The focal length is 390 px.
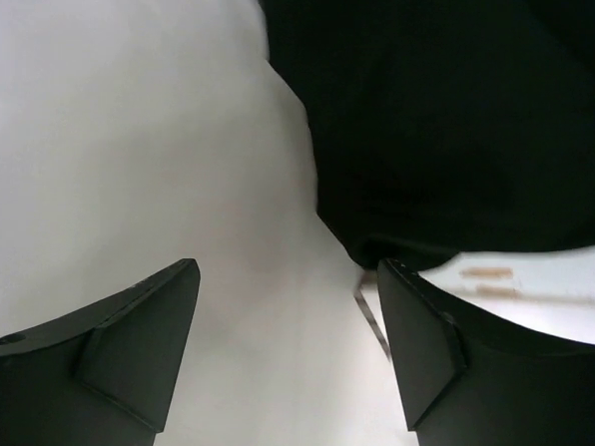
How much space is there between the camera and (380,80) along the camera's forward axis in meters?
0.204

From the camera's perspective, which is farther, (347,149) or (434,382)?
(347,149)

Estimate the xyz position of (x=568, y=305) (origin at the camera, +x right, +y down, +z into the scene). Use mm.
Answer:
(172, 53, 244)

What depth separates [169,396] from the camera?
0.119 metres

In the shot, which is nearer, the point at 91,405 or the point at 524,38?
the point at 91,405

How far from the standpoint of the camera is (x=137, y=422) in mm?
97

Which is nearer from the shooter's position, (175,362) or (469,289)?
(175,362)

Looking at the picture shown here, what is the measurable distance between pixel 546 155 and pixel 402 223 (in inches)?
3.59

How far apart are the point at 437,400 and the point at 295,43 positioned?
0.652ft

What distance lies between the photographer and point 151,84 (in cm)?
18.5

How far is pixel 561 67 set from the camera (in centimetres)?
16.3

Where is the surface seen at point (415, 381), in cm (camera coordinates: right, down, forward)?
(3.1, 4.2, 10.3)

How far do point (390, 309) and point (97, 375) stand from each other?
8.9 centimetres

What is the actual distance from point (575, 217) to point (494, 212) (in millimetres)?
39

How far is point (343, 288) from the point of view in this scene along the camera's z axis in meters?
0.304

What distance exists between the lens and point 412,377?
10.6 centimetres

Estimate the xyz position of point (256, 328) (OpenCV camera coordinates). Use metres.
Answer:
(-0.024, 0.062, 0.228)

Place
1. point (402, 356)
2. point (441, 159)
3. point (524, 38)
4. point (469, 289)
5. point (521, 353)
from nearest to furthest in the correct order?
1. point (521, 353)
2. point (402, 356)
3. point (524, 38)
4. point (441, 159)
5. point (469, 289)

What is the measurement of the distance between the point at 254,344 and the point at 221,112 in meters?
0.133

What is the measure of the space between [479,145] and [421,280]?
117mm

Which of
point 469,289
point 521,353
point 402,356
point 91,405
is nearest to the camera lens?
point 521,353

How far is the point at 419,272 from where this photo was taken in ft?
0.926

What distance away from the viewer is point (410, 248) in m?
0.259
